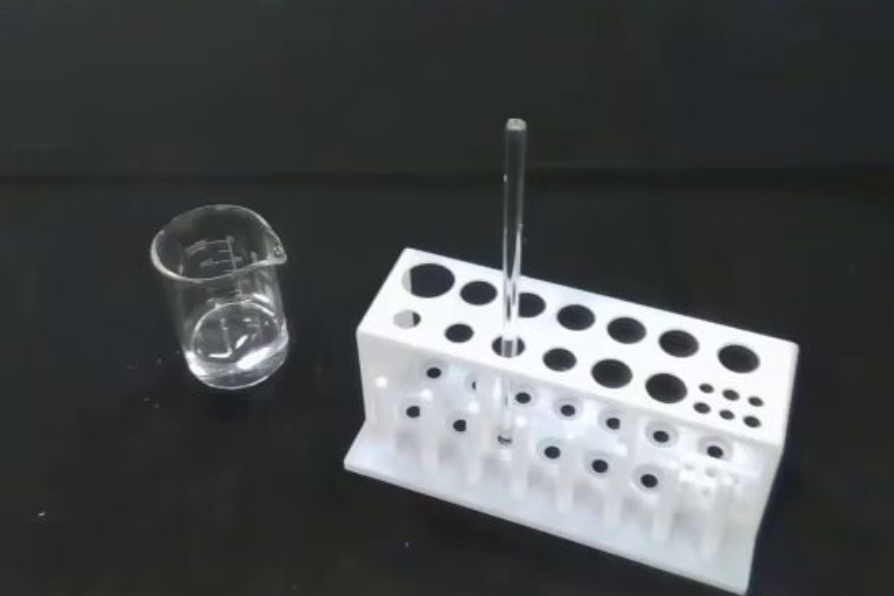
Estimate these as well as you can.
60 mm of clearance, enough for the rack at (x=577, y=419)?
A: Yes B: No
B
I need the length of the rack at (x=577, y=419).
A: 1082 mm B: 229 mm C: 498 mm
B
